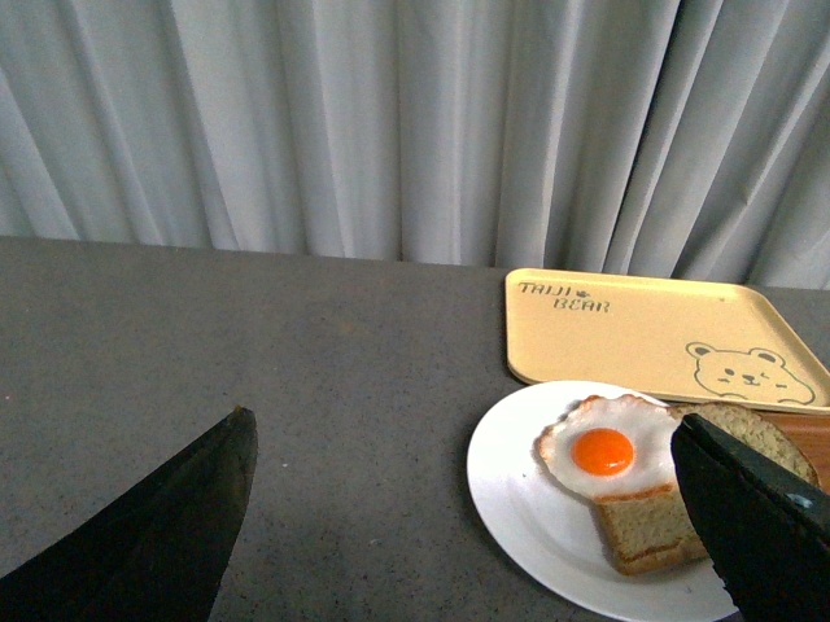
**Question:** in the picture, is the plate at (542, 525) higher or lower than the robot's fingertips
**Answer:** In the picture, the plate at (542, 525) appears lower than the robot's fingertips.

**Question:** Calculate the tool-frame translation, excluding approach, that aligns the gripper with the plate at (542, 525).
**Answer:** Roughly 0.080 m to the right and 0.233 m down.

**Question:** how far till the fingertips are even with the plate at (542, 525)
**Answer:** Approx. 0.159 m.

